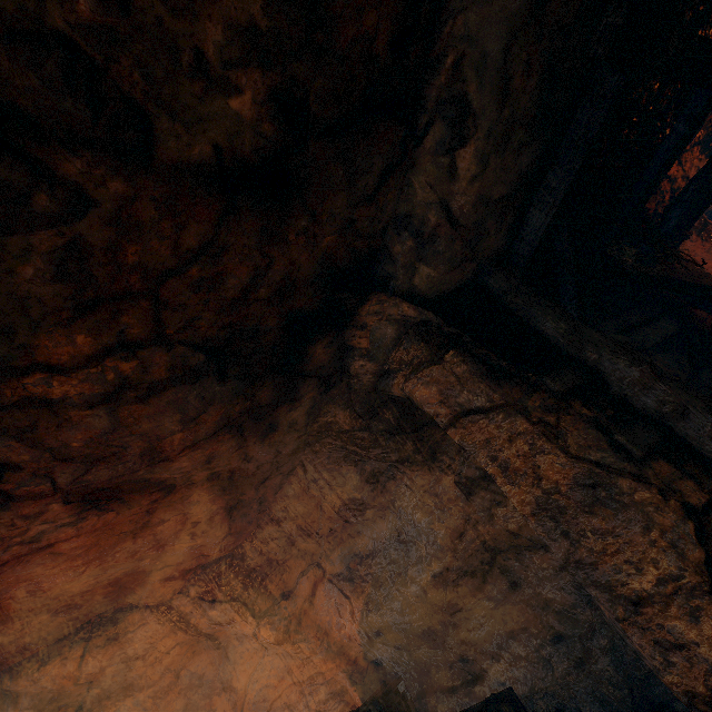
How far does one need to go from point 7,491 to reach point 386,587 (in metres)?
5.33

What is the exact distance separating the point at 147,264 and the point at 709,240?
9046 millimetres

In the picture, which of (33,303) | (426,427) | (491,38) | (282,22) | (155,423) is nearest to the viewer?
(282,22)

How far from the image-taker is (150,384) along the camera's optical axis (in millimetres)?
3297

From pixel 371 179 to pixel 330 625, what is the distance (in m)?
7.74

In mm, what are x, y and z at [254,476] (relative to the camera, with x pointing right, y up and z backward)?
(-1656, -1964, -5793)

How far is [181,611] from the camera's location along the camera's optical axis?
22.1 feet

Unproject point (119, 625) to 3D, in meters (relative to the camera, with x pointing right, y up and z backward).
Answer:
(-4.28, -4.89, -6.45)

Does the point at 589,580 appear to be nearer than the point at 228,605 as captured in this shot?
Yes

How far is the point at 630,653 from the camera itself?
394 cm

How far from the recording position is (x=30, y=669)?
19.3 ft

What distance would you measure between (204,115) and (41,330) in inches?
74.2

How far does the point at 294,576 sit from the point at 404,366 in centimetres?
534

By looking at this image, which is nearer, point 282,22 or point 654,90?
point 282,22

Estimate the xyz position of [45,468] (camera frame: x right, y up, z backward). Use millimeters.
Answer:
(-2922, -1061, -3346)

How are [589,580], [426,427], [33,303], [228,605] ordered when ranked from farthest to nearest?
[228,605]
[426,427]
[589,580]
[33,303]

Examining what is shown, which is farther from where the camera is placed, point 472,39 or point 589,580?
point 589,580

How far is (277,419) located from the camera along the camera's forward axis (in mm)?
4977

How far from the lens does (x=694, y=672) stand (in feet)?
8.13

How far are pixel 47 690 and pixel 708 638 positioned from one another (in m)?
9.14

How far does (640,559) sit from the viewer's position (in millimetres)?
2699

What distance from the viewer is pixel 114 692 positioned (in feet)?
21.4

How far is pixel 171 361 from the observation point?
3.27 m
